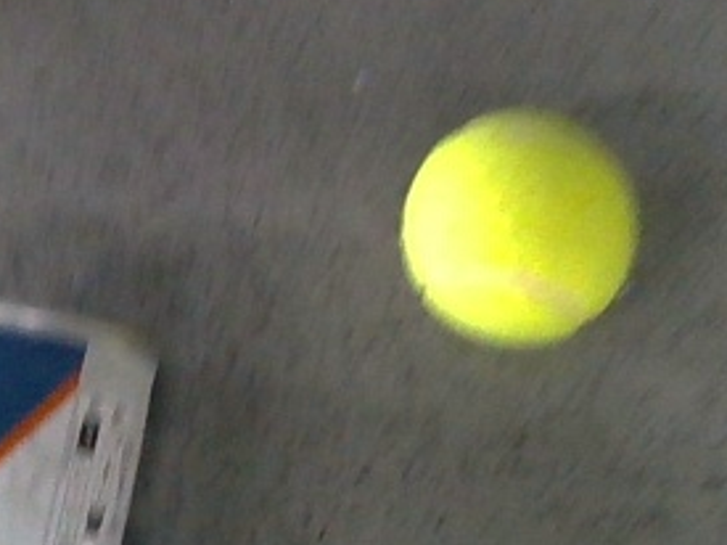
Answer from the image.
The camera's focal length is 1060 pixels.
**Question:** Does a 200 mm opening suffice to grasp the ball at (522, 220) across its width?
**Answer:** Yes

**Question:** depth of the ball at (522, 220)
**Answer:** The depth is 29.0 cm.

